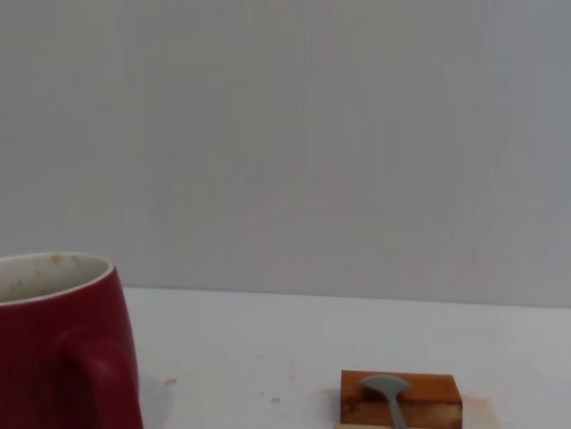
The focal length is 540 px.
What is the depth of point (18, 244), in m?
0.506
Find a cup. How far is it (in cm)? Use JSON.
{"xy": [68, 359], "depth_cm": 21.6}
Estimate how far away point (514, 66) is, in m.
0.398
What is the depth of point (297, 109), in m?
0.430
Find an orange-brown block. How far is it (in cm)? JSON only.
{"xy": [431, 404], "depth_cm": 27.2}
